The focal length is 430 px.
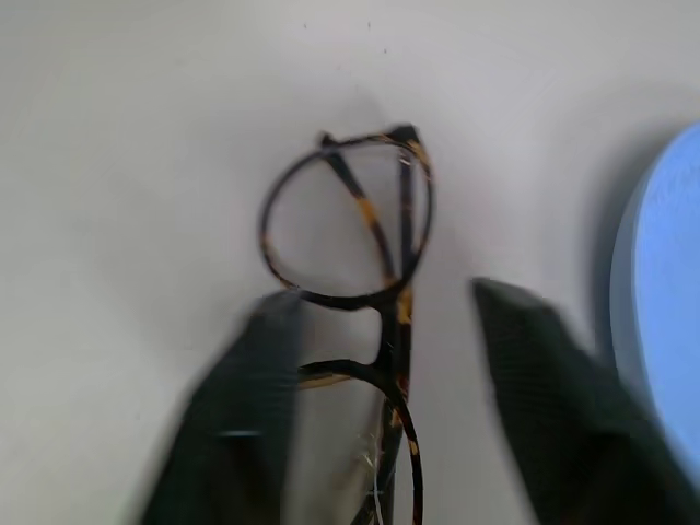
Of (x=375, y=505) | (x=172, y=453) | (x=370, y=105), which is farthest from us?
(x=370, y=105)

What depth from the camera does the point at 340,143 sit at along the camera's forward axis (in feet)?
0.455

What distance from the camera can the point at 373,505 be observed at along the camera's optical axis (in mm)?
104

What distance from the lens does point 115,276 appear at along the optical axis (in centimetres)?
10.8

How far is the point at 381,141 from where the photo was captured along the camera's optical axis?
0.468 ft

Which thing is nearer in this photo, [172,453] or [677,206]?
[172,453]

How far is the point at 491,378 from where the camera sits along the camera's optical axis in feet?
0.292

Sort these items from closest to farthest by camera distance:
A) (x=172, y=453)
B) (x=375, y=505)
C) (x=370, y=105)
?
1. (x=172, y=453)
2. (x=375, y=505)
3. (x=370, y=105)

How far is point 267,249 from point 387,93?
0.073 meters

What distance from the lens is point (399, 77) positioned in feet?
0.512

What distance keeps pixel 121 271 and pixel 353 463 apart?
0.247ft

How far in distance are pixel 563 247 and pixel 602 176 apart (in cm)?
4.3

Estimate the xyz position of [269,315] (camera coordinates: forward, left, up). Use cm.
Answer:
(8.5, 1.5, -1.0)

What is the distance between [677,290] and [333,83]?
5.60 inches

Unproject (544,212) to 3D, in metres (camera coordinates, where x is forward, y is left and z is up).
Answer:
(0.156, -0.072, 0.018)

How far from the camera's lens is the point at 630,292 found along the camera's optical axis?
13.6 cm

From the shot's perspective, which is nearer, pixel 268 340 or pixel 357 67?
pixel 268 340

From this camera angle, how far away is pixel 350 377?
0.373 feet

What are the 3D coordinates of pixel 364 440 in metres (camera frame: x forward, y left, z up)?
(0.108, -0.005, -0.045)

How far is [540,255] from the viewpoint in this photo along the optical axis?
149 millimetres

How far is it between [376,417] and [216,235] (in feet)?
0.213

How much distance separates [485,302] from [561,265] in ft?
0.239

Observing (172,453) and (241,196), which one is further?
(241,196)
